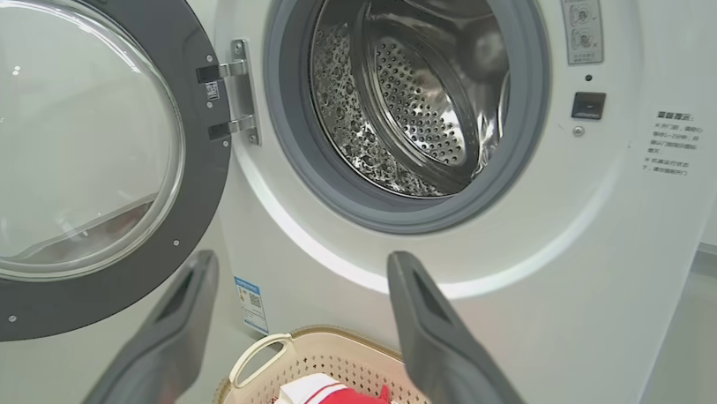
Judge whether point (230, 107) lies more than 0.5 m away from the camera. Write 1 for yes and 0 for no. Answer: 1
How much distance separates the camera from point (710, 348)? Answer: 0.813 m
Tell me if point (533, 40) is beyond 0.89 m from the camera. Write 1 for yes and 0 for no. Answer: 0
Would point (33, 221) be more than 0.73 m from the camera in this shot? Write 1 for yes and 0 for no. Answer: 0
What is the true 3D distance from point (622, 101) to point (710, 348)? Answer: 0.670 m
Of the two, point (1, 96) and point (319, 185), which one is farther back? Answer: point (319, 185)
